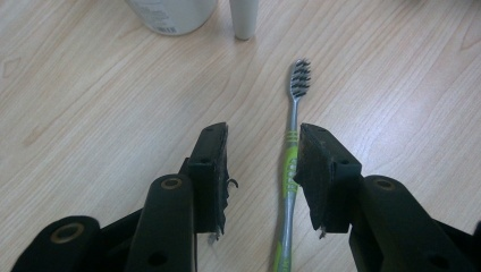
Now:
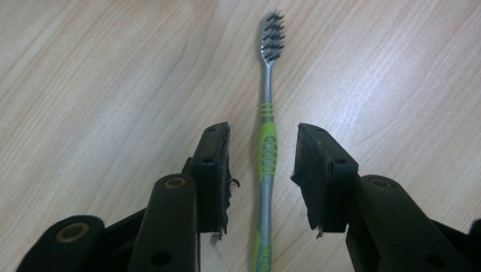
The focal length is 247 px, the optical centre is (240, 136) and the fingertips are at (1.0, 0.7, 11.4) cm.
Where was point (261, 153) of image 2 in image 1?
[286, 173]
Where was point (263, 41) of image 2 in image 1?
[292, 81]
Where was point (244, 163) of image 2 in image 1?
[270, 181]
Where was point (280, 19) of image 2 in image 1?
[307, 65]
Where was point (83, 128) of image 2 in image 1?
[136, 141]
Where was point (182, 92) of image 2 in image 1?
[221, 117]
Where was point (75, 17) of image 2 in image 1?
[143, 54]
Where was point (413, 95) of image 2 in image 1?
[418, 133]
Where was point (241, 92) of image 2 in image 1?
[270, 121]
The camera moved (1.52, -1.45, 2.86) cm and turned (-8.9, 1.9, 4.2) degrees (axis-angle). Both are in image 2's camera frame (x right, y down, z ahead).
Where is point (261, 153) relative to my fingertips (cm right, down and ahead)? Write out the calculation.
Same point in image 1: (286, 173)
Lens distortion: small
Without the rotation = (286, 173) rotated by (8.9, -1.9, -4.2) degrees = (278, 131)
Parallax in y = 131 - 153 = -22 px
Pixels from centre = 131 - 136 = -5 px
Depth = (focal length · move down - pixels from centre · move ahead) / parallax = (247 · (-1.45) - (-5) · 2.86) / (-22) = (-358.15 - (-14.3)) / (-22) = -343.85 / (-22) = 15.6 cm
Right of the camera = (x - centre x) · depth / focal length = (261 - 240) · 15.6 / 247 = 1.3 cm
Down from the camera = (y - centre y) · depth / focal length = (153 - 136) · 15.6 / 247 = 1.1 cm
From the fingertips = (right, down, depth) - fingertips = (1.3, 1.1, 15.6) - (1.0, 0.7, 11.4) = (0.3, 0.4, 4.2) cm
If I closed now, would that point be between the fingertips? no
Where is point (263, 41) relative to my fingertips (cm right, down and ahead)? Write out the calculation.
Same point in image 1: (292, 81)
Lens distortion: small
Without the rotation = (292, 81) rotated by (8.9, -1.9, -4.2) degrees = (280, 36)
Parallax in x = 280 - 263 = 17 px
Pixels from centre = 280 - 240 = 40 px
Depth = (focal length · move right - pixels from centre · move ahead) / parallax = (247 · 1.52 - 40 · 2.86) / 17 = (375.44 - 114.4) / 17 = 261.04 / 17 = 15.4 cm
Right of the camera = (x - centre x) · depth / focal length = (263 - 240) · 15.4 / 247 = 1.4 cm
Down from the camera = (y - centre y) · depth / focal length = (41 - 136) · 15.4 / 247 = -5.9 cm
From the fingertips = (right, down, depth) - fingertips = (1.4, -5.9, 15.4) - (1.0, 0.7, 11.4) = (0.4, -6.6, 4.0) cm
If I closed now, would that point be between the fingertips? no
